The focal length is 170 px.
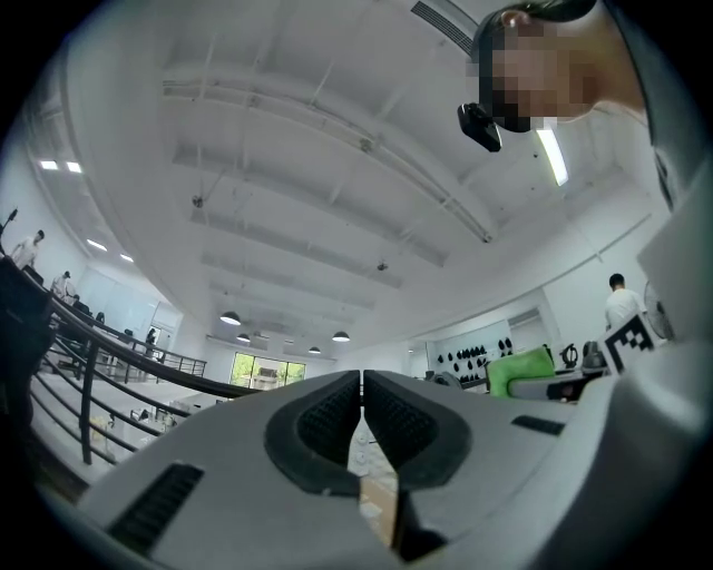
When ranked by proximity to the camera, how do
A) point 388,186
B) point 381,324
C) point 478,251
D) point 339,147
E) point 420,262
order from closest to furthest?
point 339,147 → point 388,186 → point 478,251 → point 420,262 → point 381,324

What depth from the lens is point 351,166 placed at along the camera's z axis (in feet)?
6.660

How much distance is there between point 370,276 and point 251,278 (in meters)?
3.307

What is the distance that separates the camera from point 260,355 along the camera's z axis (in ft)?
19.344

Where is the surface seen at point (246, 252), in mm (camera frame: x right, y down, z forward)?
(-2634, -765, 3511)

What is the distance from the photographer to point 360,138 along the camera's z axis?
1601 mm

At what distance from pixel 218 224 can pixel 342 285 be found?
3.333 metres

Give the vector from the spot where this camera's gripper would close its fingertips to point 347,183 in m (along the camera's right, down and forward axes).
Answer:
(-0.172, -1.554, 2.146)

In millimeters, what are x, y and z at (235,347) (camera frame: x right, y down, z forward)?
(-4893, 2547, 5600)

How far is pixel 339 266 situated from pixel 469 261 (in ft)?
9.277

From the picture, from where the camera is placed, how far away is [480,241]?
272.1cm

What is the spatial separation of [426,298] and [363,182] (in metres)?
2.893

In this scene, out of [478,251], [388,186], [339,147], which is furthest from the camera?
[478,251]

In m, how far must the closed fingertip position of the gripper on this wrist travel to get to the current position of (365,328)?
5.754

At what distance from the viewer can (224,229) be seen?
2.881 m

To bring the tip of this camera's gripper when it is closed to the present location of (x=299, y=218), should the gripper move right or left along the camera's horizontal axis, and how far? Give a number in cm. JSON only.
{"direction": "left", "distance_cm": 108.9}

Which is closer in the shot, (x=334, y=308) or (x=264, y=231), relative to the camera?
(x=264, y=231)

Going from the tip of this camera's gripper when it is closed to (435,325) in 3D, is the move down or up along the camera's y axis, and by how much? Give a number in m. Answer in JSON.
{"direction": "down", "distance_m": 0.855}

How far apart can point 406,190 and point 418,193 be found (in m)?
0.202

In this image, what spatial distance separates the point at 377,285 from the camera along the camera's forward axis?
465.8cm

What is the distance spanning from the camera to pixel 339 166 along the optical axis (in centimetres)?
202.9

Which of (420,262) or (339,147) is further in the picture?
(420,262)

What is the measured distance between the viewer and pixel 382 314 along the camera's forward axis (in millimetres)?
5115

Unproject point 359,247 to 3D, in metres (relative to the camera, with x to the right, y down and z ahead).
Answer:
(0.024, -0.778, 3.490)

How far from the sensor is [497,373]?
0.188m

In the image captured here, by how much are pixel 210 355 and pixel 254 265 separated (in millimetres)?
4646
